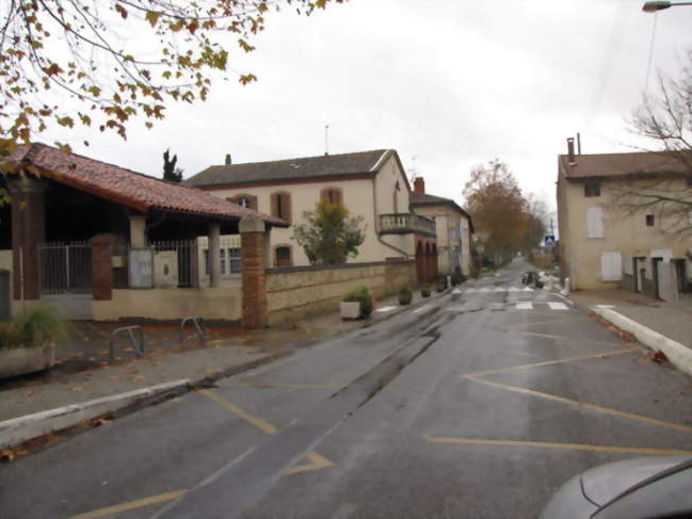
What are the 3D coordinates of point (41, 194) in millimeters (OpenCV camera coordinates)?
(-8640, -1842, 15820)

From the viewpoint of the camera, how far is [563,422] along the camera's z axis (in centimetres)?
572

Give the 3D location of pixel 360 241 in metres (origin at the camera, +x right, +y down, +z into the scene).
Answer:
(0.69, -0.83, 25.75)

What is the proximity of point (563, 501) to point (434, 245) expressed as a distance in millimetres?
41435

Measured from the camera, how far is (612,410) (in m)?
6.16

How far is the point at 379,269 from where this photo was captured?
2691cm

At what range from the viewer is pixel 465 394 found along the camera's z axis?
23.3 ft

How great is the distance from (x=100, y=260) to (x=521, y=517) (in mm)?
14137

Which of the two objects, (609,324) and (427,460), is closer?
(427,460)

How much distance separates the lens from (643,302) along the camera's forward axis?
2101 cm

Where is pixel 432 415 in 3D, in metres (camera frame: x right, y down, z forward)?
(0.95, 1.71, 6.13)

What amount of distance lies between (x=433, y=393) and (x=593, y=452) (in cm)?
262

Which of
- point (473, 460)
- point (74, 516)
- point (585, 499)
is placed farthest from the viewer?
point (473, 460)

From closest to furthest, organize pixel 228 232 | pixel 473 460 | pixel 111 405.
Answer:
pixel 473 460 < pixel 111 405 < pixel 228 232

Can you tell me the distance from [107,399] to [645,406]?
629 cm

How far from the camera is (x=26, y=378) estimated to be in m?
8.12

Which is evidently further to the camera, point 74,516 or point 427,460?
point 427,460

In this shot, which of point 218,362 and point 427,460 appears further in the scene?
point 218,362

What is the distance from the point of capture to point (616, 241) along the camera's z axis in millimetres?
30843

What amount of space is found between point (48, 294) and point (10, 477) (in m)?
12.7

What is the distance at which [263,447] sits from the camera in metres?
5.18

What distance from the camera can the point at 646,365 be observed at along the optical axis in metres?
8.89

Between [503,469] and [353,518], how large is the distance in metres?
1.43
